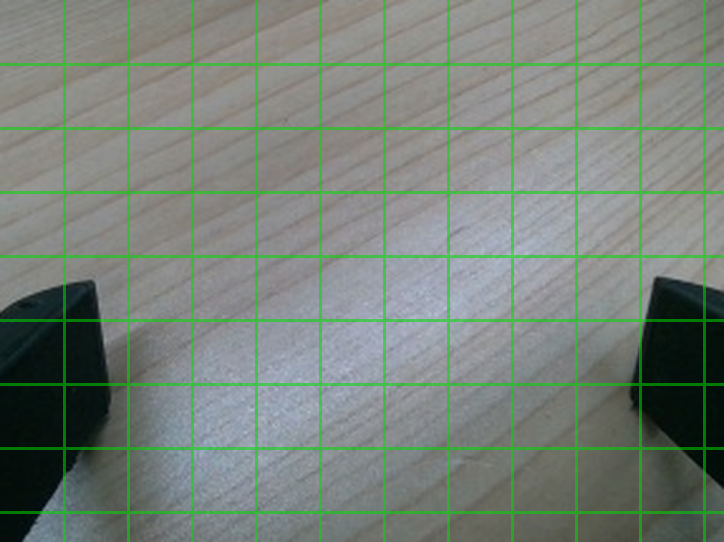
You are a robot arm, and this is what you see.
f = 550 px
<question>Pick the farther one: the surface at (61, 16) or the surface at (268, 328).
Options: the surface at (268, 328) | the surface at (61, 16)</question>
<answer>the surface at (61, 16)</answer>
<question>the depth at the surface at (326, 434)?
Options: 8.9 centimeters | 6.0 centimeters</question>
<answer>8.9 centimeters</answer>
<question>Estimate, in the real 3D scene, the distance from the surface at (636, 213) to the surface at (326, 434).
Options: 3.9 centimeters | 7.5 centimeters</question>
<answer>7.5 centimeters</answer>
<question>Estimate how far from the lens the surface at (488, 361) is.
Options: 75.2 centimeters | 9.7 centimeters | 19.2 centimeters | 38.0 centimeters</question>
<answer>9.7 centimeters</answer>
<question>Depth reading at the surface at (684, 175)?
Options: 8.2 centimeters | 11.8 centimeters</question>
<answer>11.8 centimeters</answer>
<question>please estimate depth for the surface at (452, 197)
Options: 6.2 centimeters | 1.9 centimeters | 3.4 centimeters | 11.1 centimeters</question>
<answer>11.1 centimeters</answer>
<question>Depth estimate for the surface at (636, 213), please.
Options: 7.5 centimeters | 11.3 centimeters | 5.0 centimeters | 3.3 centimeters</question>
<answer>11.3 centimeters</answer>
